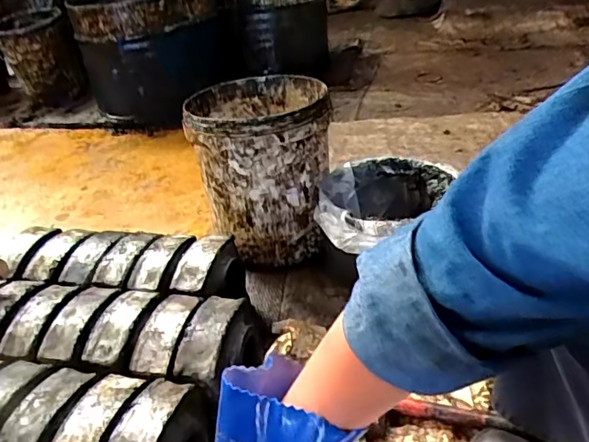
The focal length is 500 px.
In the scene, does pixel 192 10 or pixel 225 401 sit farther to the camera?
pixel 192 10

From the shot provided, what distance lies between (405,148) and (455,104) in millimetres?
304

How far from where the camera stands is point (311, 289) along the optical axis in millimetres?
1004

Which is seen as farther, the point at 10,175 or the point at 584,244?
the point at 10,175

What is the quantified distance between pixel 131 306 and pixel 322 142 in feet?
1.504

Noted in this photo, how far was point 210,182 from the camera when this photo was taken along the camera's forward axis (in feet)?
3.230

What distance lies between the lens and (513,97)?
5.119ft

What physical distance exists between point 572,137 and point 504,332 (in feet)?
0.366

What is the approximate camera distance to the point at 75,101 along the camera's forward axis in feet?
6.070

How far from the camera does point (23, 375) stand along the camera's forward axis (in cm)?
67.6

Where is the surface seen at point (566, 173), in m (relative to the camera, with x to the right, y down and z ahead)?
(0.133, -0.023, 0.245)

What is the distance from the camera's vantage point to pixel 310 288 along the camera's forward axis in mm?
1006

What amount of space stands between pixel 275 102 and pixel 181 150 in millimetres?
478

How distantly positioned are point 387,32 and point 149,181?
45.41 inches

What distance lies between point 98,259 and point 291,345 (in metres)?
0.370

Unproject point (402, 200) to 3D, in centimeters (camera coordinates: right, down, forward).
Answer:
(23.9, -4.6, 110.0)

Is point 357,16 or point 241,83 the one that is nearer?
point 241,83

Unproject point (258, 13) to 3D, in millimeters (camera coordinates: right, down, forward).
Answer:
(-124, -704, 1692)

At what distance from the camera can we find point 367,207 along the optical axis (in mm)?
1127

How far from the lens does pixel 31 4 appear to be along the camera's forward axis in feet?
6.645

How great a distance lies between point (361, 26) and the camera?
206.5 centimetres

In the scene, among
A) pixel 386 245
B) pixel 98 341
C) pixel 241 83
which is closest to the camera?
pixel 386 245

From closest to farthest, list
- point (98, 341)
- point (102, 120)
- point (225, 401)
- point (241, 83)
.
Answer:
point (225, 401), point (98, 341), point (241, 83), point (102, 120)
